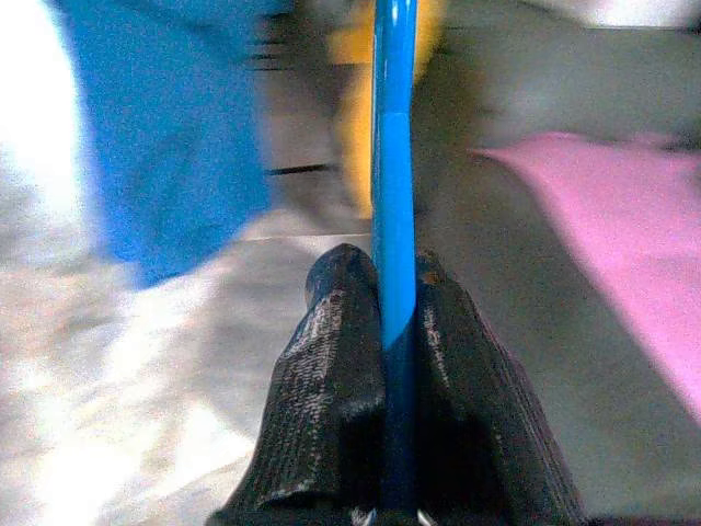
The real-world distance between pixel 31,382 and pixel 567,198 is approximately 97.1 centimeters.
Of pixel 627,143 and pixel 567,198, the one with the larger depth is pixel 627,143.
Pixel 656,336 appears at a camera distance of 51.4 centimeters.
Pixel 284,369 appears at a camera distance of 6.3 centimeters.
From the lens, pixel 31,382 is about 82.0 centimeters away.
